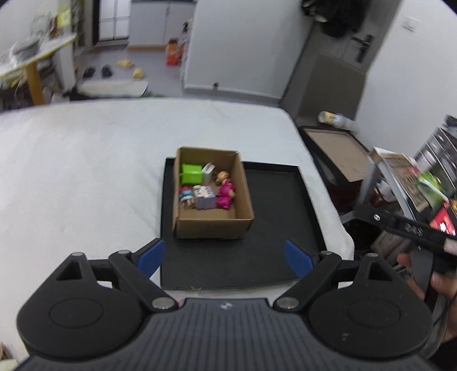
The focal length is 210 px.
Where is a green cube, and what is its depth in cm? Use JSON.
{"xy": [191, 175], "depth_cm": 52.0}
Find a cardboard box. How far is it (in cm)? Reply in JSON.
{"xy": [192, 223], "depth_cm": 41.1}
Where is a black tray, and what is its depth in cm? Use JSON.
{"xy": [251, 260], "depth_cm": 47.7}
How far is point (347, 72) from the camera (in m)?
0.853
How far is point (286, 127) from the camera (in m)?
0.851
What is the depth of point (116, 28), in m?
2.096
